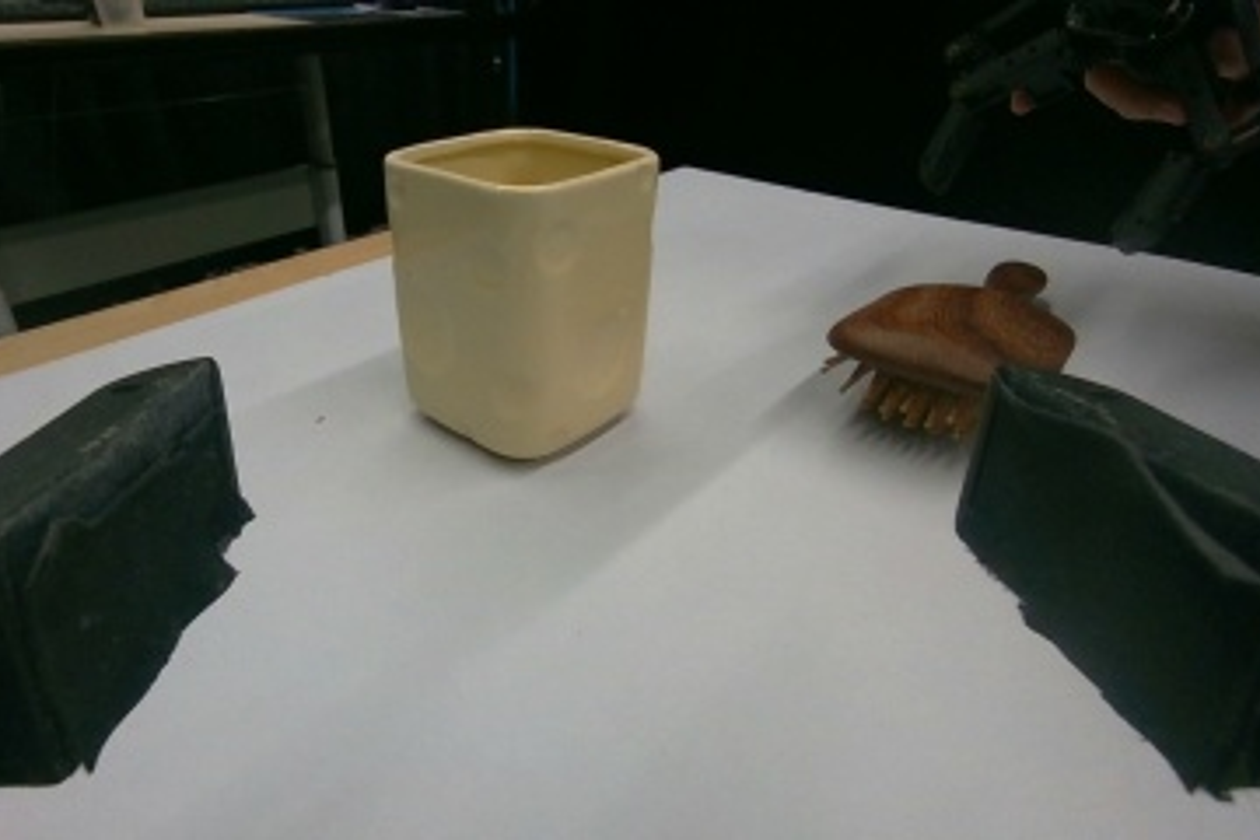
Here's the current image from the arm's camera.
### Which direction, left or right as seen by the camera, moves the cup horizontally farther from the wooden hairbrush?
Left

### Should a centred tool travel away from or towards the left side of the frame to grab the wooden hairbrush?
Away from

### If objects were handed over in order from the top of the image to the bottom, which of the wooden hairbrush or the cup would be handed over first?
The cup

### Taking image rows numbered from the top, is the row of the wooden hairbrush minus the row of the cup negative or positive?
Positive

